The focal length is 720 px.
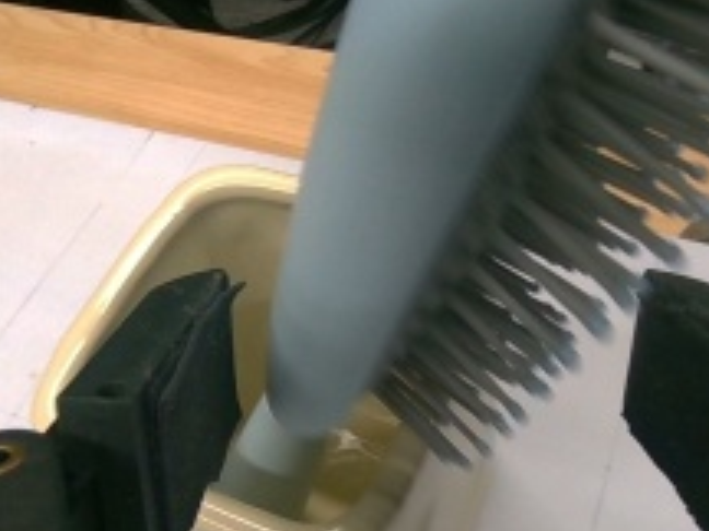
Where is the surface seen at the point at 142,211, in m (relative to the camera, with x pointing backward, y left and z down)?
(-0.327, 0.095, -0.024)

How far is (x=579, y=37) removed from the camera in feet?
0.25

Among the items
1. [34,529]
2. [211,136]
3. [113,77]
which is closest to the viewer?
[34,529]

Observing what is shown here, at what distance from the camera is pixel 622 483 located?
0.719ft

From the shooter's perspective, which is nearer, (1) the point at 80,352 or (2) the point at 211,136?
(1) the point at 80,352

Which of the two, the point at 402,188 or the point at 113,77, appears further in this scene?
the point at 113,77

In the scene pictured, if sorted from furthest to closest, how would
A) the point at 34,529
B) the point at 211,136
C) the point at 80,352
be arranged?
the point at 211,136, the point at 80,352, the point at 34,529

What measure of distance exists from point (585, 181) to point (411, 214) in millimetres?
20

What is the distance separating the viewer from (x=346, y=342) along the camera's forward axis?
98mm

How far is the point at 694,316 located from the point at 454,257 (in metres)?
0.03

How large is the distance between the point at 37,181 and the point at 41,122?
45 mm

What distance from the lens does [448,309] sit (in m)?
0.10

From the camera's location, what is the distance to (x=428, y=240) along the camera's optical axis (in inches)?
3.40

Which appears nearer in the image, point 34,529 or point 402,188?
point 34,529

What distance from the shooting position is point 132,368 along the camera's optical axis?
7.8cm

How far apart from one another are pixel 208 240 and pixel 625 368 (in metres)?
0.15

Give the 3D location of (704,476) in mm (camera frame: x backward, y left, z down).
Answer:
(-84, -42, 26)

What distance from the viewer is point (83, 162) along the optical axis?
13.94 inches

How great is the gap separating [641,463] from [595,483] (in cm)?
1.6

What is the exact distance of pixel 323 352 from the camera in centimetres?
10.0

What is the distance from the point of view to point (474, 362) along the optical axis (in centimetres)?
10.2

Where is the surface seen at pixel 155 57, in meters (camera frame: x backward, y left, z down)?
(-0.430, 0.116, -0.122)
